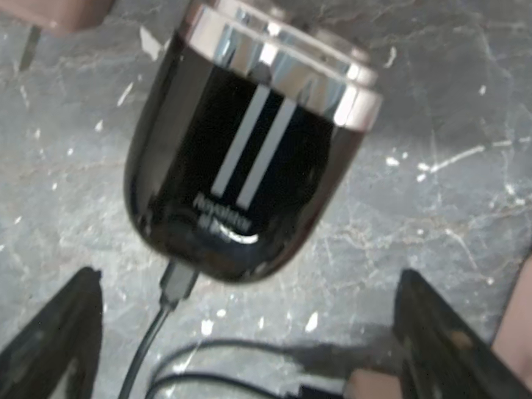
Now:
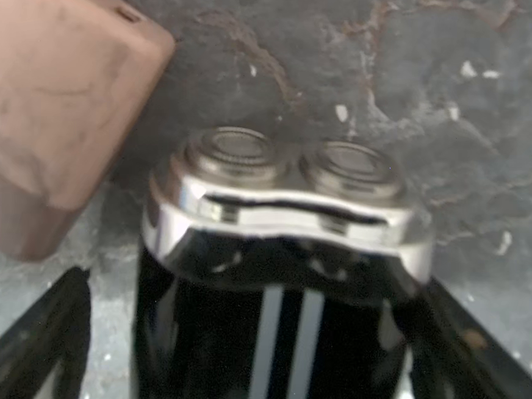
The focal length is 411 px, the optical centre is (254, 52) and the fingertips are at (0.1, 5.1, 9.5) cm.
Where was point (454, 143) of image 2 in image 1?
out of view
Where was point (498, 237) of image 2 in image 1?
[386, 52]
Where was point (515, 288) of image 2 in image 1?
[402, 96]
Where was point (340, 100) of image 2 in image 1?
out of view
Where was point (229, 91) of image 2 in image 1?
out of view
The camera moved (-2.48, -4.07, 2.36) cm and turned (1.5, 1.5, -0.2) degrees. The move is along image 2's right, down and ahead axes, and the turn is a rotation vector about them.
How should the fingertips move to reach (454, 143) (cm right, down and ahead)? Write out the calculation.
Same point in image 1: out of view, so can't triangulate
Depth by eye ≈ 10.1 cm
Right of the camera ≈ 5.0 cm
Down from the camera ≈ 2.1 cm
Offset = (right, down, depth) - fingertips = (5.0, 2.1, 10.1) - (0.1, 5.1, 9.5) = (4.9, -3.0, 0.6) cm
Between the fingers? no
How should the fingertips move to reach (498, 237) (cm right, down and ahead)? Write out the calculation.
Same point in image 1: (386, 52)
Lens distortion: small
Without the rotation = (386, 52) rotated by (-1.5, -1.5, 0.2) degrees = (374, 63)
Disparity in y = 63 - 237 = -174 px
Pixels from centre = 63 - 52 = 11 px
Depth = (focal length × move down - pixels from centre × move ahead) / disparity = (411 × (-4.07) - 11 × 2.36) / (-174) = (-1672.77 - 25.96) / (-174) = -1698.73 / (-174) = 9.8 cm
Right of the camera ≈ 5.9 cm
Down from the camera ≈ 4.1 cm
Offset = (right, down, depth) - fingertips = (5.9, 4.1, 9.8) - (0.1, 5.1, 9.5) = (5.8, -1.0, 0.3) cm
Between the fingers? no
